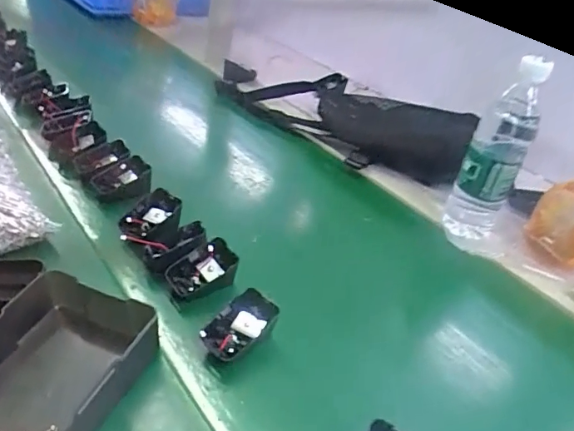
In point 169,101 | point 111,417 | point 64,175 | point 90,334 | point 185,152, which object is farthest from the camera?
point 185,152

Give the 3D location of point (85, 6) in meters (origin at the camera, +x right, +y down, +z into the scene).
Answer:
(-0.457, -0.474, 1.084)

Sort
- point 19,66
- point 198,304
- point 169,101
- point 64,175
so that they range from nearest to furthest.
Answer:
1. point 198,304
2. point 64,175
3. point 19,66
4. point 169,101

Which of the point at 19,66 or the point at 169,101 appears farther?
the point at 169,101

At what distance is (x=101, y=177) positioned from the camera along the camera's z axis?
611 millimetres

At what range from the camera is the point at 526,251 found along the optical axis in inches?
25.88

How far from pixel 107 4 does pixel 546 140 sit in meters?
0.916

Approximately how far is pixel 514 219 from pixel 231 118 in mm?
606

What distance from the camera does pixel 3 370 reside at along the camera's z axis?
1.276 ft

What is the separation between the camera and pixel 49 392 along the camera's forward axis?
0.387 metres

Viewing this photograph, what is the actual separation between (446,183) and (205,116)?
1.890ft

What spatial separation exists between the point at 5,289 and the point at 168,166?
2.984 feet

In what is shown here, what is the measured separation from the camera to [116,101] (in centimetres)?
125.8

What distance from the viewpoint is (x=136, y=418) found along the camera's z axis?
36.8 cm

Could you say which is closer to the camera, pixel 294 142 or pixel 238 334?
pixel 238 334

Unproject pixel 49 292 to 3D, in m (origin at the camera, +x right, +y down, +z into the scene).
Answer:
(-0.214, 0.069, 0.431)

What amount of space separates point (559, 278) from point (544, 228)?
69 mm

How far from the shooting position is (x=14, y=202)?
0.478 m

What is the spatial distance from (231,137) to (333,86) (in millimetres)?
255

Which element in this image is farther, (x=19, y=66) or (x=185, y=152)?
(x=185, y=152)

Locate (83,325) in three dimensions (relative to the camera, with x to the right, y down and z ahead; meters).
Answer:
(-0.185, 0.101, 0.436)

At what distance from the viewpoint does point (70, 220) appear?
53.4 centimetres

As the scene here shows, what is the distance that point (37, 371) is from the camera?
0.397 m
